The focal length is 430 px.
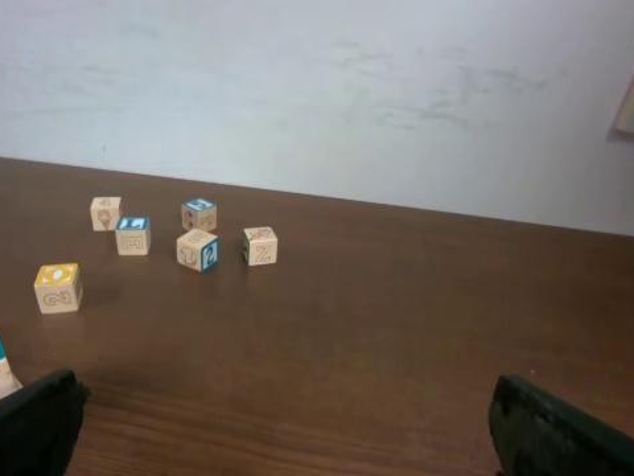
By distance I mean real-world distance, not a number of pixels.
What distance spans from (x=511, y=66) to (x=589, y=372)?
0.356 m

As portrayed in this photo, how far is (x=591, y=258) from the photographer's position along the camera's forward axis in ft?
1.831

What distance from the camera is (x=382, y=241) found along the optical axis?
53.2 centimetres

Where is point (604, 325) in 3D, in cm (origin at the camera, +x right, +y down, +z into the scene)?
(27.8, 8.5, 43.6)

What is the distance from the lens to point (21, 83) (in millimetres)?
576

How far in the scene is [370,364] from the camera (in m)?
0.347

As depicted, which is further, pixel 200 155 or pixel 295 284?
pixel 200 155

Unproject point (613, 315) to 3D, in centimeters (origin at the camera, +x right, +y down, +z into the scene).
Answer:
(29.7, 7.8, 45.2)

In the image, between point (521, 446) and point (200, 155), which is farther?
point (200, 155)

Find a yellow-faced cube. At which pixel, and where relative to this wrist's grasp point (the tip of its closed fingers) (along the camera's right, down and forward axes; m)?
[58, 287], offset (-0.208, 0.007, 0.247)

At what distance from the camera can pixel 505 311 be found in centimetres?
43.5

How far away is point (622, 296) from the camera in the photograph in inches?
19.20

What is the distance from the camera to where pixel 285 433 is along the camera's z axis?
0.921ft

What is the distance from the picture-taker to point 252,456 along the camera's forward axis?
26.3cm

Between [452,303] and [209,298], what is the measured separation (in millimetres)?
239

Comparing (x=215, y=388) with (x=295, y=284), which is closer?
(x=215, y=388)

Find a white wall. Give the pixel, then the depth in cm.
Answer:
(288, 93), 56.5 cm

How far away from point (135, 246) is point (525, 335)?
391 millimetres
